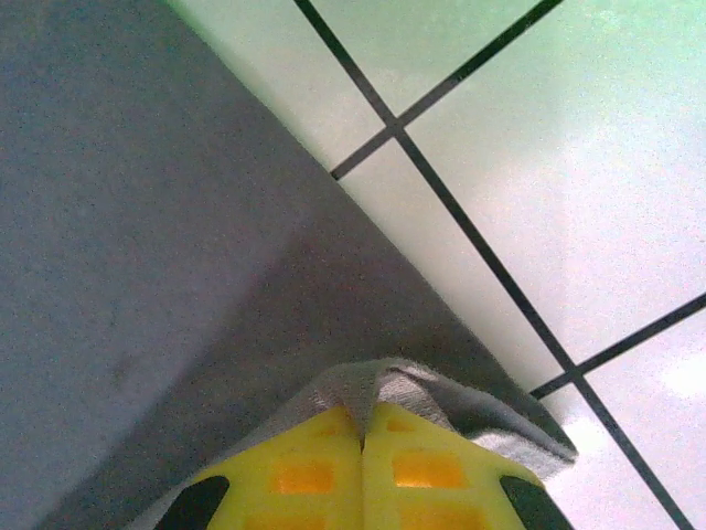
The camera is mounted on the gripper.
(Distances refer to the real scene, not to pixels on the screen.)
distance from the spot at column 600, row 366 to the spot at column 50, row 457	22.6 cm
the spot at column 600, row 366 range from camera	14.1 cm
the spot at column 193, row 175 to the spot at column 243, row 229 dist	2.7 cm
